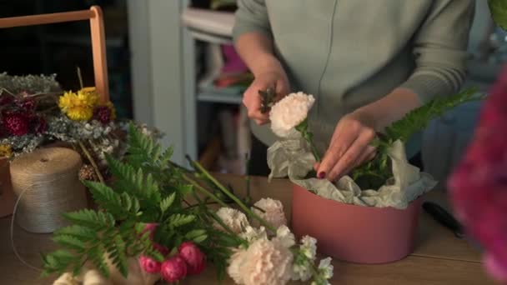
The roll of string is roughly 0.12 meters across.
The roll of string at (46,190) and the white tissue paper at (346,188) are 0.43 meters apart.
